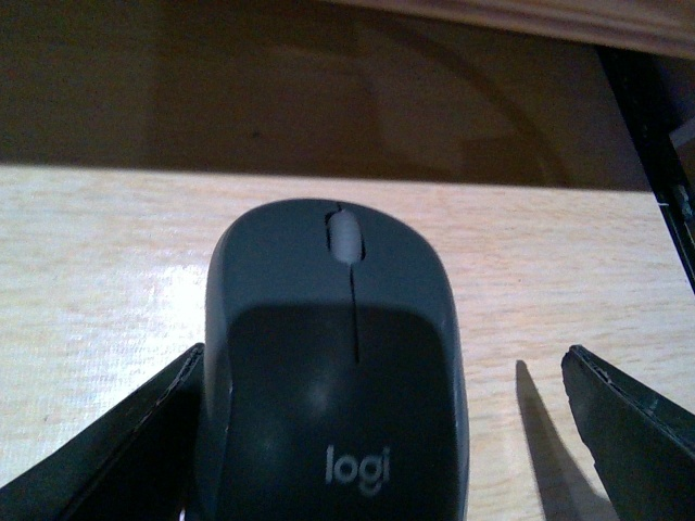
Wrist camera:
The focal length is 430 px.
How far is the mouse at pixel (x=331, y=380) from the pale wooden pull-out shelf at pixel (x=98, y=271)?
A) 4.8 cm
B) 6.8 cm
B)
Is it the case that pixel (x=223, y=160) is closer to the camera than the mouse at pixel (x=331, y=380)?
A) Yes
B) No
B)
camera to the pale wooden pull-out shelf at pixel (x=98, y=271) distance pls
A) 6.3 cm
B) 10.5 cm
B)
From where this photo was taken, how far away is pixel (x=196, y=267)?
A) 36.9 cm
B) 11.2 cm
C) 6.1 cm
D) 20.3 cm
B)
